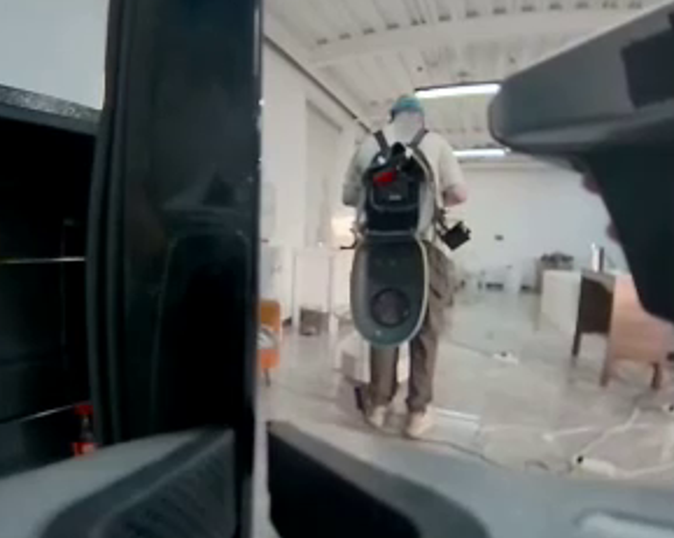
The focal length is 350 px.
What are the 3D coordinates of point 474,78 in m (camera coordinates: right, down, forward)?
(1.712, -2.186, 3.888)

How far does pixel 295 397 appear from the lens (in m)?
1.84

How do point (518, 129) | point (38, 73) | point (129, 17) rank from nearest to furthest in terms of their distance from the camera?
point (129, 17)
point (518, 129)
point (38, 73)

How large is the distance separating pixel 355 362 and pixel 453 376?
0.83 m

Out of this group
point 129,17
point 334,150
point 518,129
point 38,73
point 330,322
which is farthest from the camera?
point 334,150

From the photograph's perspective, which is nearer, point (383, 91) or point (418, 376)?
point (418, 376)

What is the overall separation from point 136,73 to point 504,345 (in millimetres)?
3485

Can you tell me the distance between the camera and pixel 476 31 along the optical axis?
106.66 inches

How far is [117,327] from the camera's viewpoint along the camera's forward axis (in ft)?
0.33

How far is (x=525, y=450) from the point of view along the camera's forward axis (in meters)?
1.48

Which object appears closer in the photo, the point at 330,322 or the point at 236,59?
the point at 236,59

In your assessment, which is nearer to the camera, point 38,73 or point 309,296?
point 38,73

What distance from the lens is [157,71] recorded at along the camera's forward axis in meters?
0.09

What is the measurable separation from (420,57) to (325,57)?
1.07 metres

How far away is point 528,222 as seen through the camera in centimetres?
542.0

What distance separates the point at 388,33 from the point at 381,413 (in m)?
3.09

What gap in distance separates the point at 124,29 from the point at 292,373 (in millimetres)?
2205

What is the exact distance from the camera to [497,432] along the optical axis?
164.8cm

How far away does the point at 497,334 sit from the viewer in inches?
137.76

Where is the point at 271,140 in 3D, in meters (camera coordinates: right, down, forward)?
(-0.522, -1.099, 2.848)

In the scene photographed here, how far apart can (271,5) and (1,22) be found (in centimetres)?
217.3

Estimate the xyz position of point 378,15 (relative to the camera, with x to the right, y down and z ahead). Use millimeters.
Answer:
(472, -2160, 2689)

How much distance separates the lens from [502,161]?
5.48 metres
